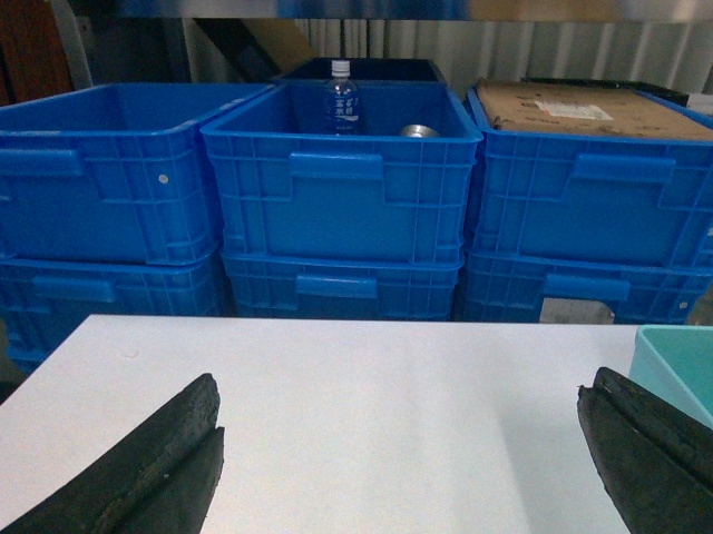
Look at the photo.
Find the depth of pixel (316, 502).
35.2 centimetres

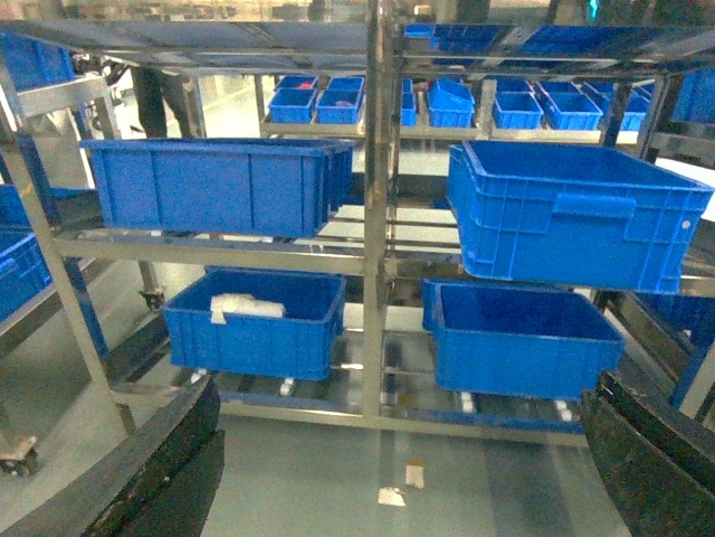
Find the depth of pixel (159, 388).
110.6 centimetres

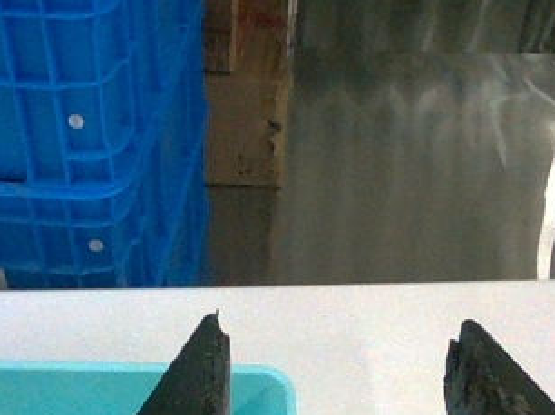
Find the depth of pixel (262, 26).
106.0 centimetres

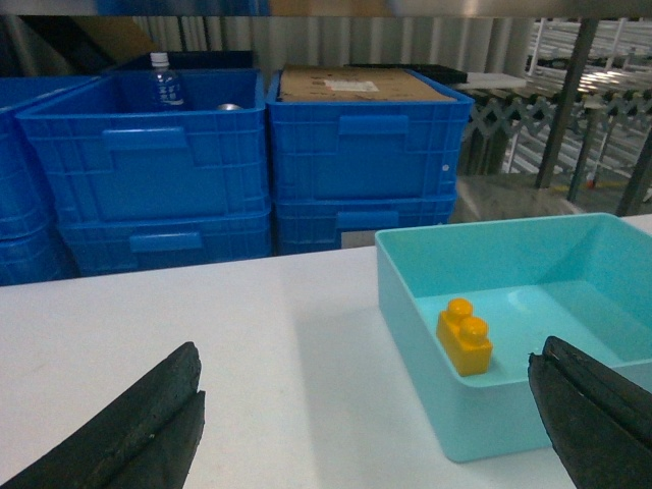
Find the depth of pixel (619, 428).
7.4 centimetres

